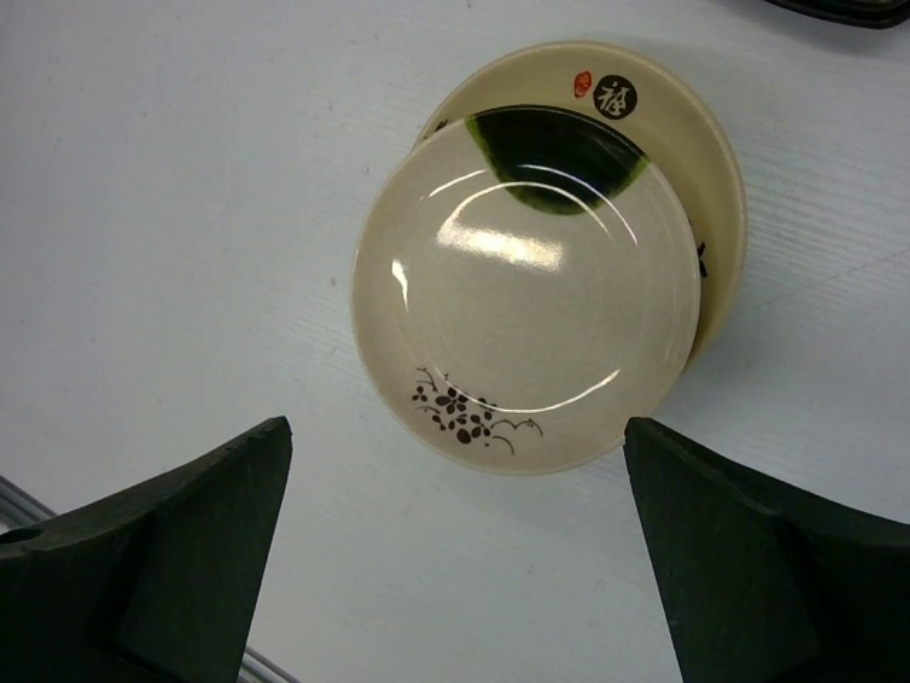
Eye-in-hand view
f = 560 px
> Give the lateral move that would center the gripper on the cream plate near (526, 306). I need it in millimeters.
Right 31mm.
> From the fingertips, how far forward (along the gripper axis) is the cream plate near (526, 306)? I need it in millimeters.
About 96mm.
